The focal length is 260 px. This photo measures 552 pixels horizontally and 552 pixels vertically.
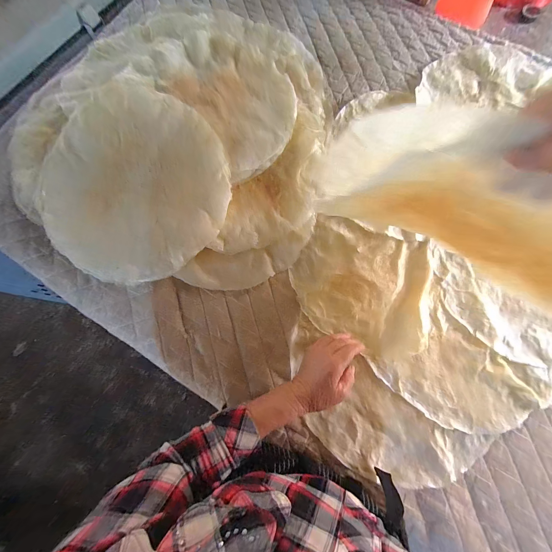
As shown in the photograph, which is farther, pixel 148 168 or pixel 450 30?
pixel 450 30

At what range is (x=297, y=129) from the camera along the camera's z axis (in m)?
0.533

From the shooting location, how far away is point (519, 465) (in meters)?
0.417

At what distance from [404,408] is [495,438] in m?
0.152

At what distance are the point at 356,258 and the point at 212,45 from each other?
582 mm

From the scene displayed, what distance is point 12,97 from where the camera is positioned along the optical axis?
669 millimetres

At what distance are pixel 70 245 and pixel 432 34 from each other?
38.25 inches

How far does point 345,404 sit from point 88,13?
47.06 inches

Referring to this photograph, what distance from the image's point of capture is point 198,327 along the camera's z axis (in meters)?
0.484

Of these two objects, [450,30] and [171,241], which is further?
[450,30]

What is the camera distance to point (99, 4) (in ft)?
2.405

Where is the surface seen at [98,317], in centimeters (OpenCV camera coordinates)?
(-33.3, 7.7, 48.4)

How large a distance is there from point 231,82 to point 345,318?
0.556 m

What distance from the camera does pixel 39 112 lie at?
62.4 cm

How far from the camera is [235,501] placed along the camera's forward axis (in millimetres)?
217

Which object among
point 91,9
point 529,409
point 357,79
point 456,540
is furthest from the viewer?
point 91,9

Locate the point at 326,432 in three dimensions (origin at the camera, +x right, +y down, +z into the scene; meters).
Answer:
(0.085, 0.261, 0.430)

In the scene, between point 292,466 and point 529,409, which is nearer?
point 292,466

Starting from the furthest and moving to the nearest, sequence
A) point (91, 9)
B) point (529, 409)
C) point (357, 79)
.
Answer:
point (91, 9) → point (357, 79) → point (529, 409)

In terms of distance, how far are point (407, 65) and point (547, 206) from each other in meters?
0.651

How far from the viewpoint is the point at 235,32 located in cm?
61.0

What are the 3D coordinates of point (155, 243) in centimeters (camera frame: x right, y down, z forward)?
(-22.8, -6.1, 48.9)

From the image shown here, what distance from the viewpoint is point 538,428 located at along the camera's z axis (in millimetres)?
431
